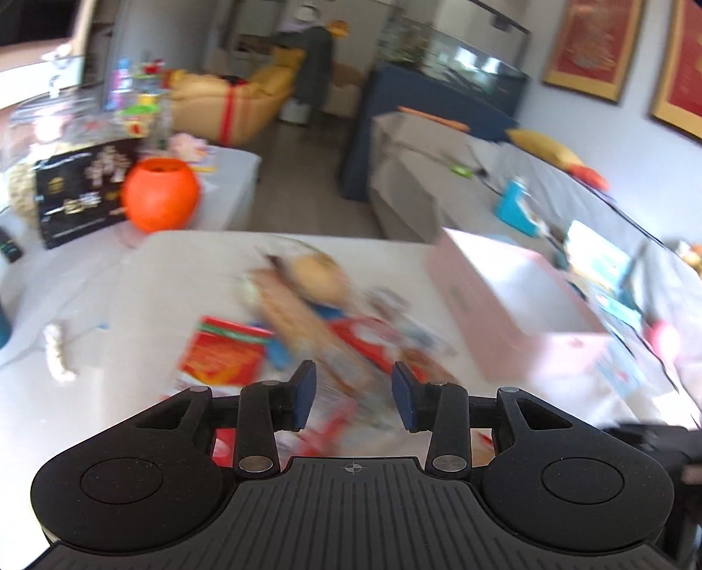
- the spot at pixel (557, 61) depth from viewpoint: 140.0 centimetres
- deeper of the spot at pixel (380, 101) and the spot at pixel (284, 499): the spot at pixel (380, 101)
- farthest of the spot at pixel (233, 378) and the spot at pixel (82, 263): the spot at pixel (82, 263)
- the spot at pixel (146, 304) depth: 26.2 centimetres
- the spot at pixel (632, 303) distance to camera: 82.4 centimetres
- distance between the spot at pixel (632, 303) and the spot at pixel (284, 499): 124.0 centimetres
